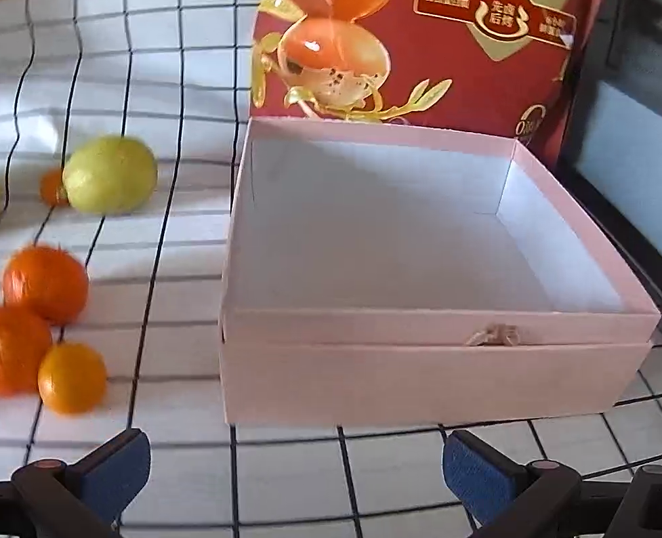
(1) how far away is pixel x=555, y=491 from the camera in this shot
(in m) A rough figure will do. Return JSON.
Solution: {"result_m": 0.07}
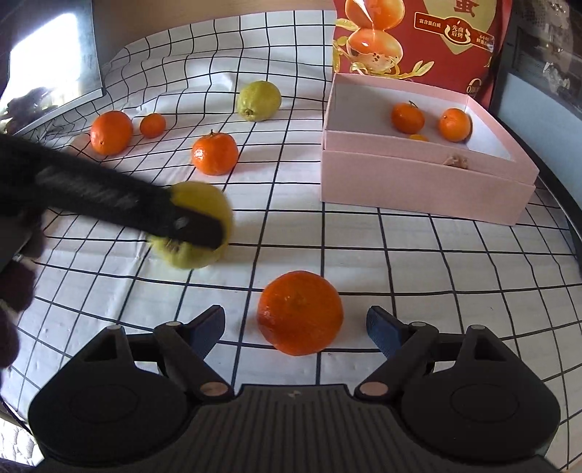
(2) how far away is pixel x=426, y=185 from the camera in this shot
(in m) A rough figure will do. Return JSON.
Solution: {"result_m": 0.20}
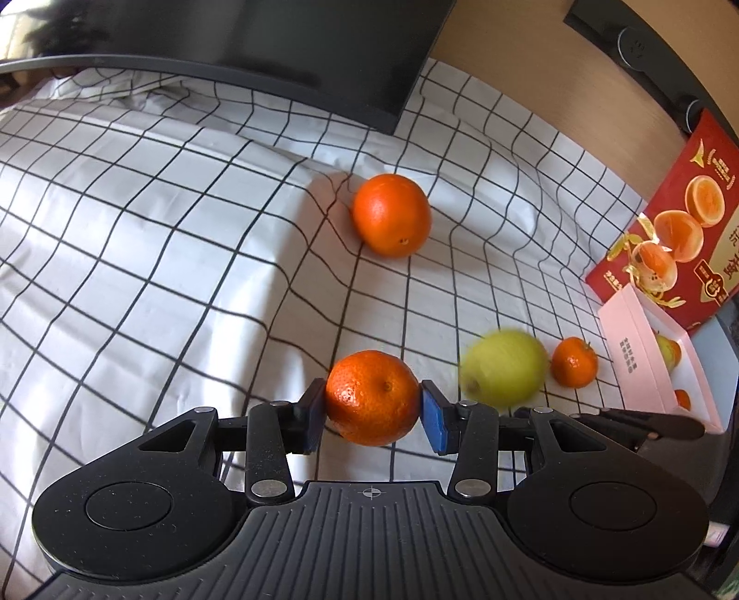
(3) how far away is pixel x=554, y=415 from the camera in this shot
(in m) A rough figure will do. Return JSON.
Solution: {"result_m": 0.09}
